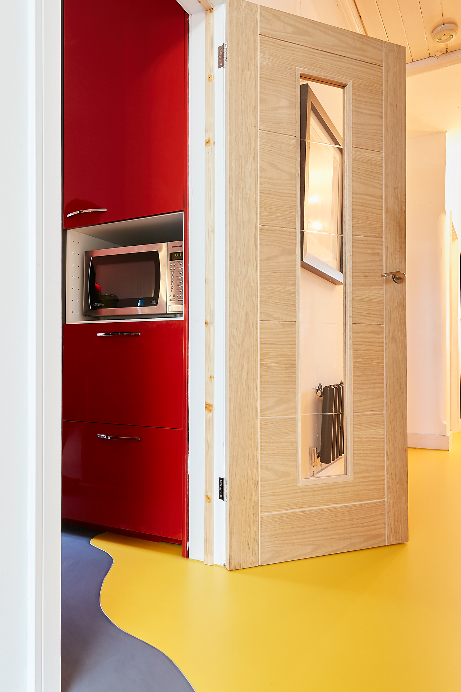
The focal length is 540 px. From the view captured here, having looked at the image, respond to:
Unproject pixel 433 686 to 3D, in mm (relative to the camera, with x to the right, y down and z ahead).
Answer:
(420, 706, 1063)

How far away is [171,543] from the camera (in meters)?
2.06

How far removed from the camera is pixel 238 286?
1803 mm

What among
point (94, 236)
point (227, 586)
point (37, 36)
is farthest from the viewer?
point (94, 236)

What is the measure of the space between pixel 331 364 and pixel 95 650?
1.19 m

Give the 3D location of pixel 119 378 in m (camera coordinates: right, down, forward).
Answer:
(-0.43, 0.13, 2.11)

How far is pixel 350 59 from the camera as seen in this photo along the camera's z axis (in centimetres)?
204

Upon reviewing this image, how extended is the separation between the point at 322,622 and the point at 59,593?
698 millimetres

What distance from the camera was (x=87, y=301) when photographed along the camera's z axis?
226cm

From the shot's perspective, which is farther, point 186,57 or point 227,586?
point 186,57

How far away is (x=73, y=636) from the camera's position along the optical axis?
4.31 ft

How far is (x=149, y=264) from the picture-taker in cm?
208

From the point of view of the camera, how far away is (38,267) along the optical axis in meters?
1.02

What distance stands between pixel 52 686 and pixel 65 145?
202 centimetres

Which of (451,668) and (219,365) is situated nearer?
(451,668)

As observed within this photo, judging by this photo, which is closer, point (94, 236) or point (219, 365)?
point (219, 365)

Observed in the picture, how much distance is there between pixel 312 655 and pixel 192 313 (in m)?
1.15

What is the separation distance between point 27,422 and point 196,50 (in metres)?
1.51

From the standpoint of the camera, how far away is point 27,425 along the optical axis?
100cm

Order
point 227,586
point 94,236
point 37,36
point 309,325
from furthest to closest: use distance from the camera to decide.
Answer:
point 94,236
point 309,325
point 227,586
point 37,36

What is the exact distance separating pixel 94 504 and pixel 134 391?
508 mm

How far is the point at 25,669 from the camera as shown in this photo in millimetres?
968

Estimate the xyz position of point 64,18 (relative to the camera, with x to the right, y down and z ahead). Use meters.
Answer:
(-0.71, -1.40, 2.41)
